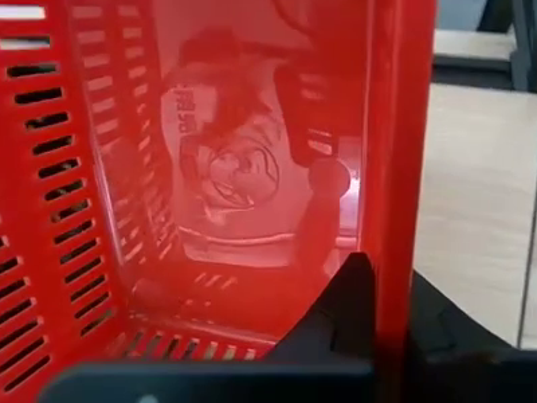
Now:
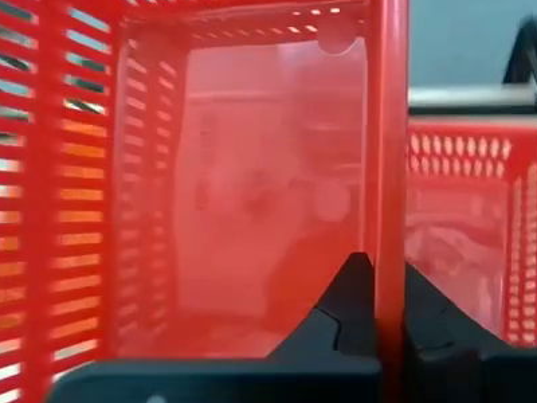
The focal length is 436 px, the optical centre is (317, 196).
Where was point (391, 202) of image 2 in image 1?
moved
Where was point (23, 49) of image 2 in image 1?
out of view
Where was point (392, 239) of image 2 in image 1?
moved
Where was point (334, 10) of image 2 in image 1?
out of view
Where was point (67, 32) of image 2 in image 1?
out of view
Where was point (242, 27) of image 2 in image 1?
out of view
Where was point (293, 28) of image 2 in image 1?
out of view
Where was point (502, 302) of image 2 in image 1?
hidden
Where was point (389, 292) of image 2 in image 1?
on the gripper
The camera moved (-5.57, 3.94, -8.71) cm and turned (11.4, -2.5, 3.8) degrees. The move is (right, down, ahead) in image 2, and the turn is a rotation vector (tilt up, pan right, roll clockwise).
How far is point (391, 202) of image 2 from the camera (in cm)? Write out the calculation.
Match in image 1: it moved, so can't triangulate
Depth by eye ≈ 7.6 cm
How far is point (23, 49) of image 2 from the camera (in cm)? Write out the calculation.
Match in image 1: out of view, so can't triangulate
Depth by eye ≈ 15.1 cm
